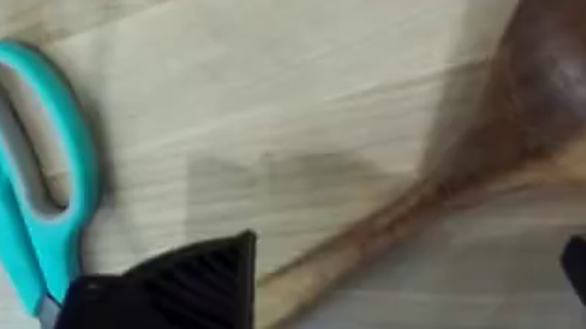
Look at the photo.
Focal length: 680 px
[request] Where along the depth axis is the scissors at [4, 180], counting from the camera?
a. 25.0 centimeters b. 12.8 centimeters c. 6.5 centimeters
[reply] a
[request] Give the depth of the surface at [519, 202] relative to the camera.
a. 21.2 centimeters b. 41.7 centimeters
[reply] a
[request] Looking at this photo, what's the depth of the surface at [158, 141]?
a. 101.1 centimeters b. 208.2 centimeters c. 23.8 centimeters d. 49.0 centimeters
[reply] c
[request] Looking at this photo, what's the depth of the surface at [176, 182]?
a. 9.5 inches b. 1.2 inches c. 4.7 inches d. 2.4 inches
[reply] a
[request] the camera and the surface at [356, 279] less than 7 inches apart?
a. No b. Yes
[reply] a
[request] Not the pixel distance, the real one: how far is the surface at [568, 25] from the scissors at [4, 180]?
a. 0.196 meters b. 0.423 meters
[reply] a
